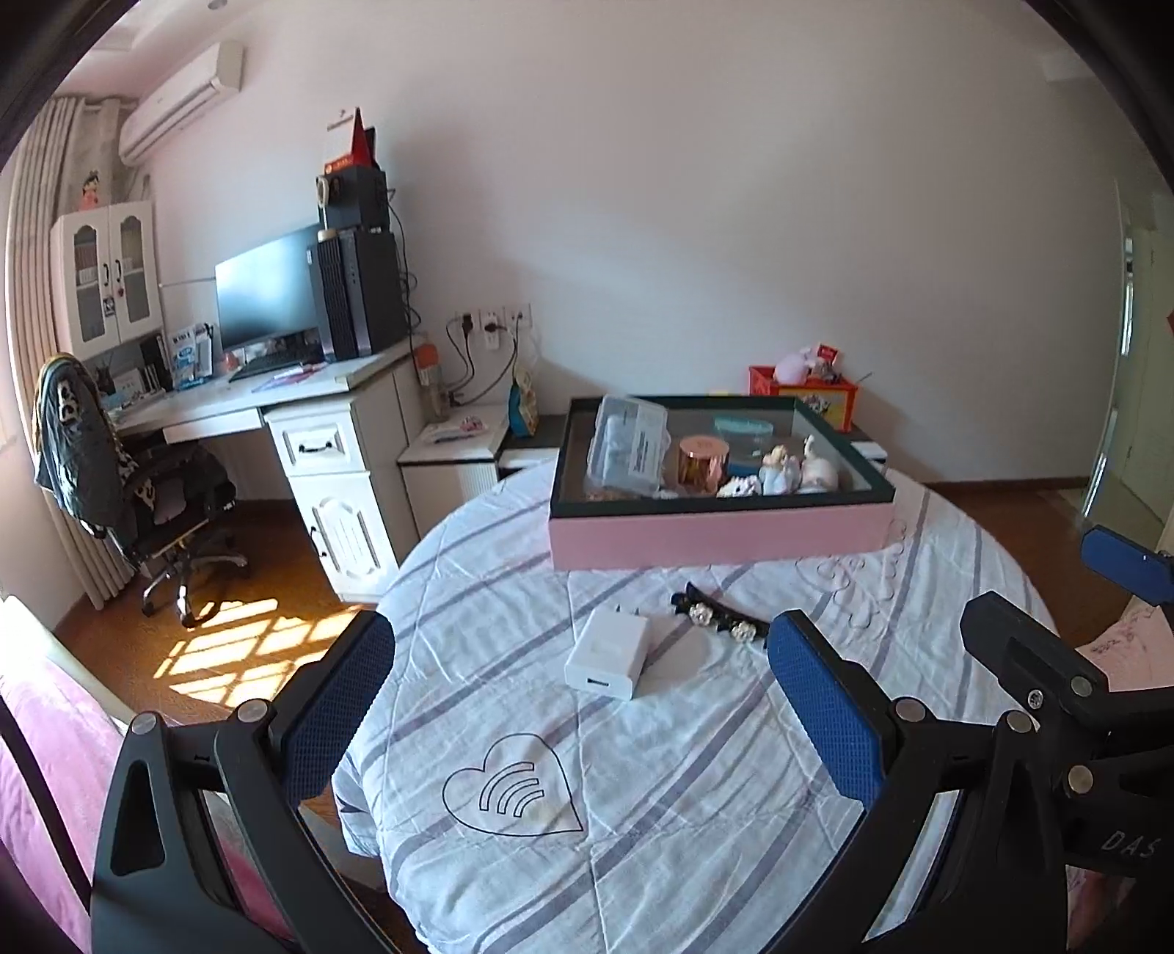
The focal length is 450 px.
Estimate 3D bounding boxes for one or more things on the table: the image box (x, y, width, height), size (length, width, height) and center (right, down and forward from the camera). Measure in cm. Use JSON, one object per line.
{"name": "white power adapter", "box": [564, 608, 86, 91], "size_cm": [4.7, 3.9, 1.9], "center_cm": [1.4, 10.2, 24.6]}

